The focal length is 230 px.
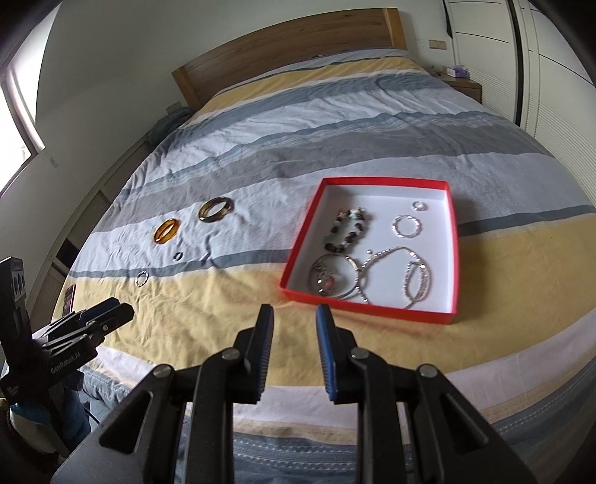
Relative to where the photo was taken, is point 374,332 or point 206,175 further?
point 206,175

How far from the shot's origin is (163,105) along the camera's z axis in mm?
1544

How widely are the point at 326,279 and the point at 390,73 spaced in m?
1.240

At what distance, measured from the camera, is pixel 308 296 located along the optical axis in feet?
0.838

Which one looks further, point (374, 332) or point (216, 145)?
point (216, 145)

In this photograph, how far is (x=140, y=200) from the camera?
0.686m

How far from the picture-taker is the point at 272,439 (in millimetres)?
178

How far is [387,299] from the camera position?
0.831 feet

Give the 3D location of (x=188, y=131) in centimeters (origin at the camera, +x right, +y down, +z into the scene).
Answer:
(-65.2, -72.8, 114.9)

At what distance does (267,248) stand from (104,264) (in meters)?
0.537

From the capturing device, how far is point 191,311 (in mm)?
318

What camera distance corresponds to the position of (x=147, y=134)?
5.180 ft

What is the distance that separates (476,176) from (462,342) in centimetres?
30.8

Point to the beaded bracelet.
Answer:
(344, 231)

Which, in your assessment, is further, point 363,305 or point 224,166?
point 224,166

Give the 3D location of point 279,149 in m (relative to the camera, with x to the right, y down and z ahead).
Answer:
(-0.040, -0.260, 0.547)

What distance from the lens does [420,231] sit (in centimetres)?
28.9

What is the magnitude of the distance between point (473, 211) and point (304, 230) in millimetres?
268
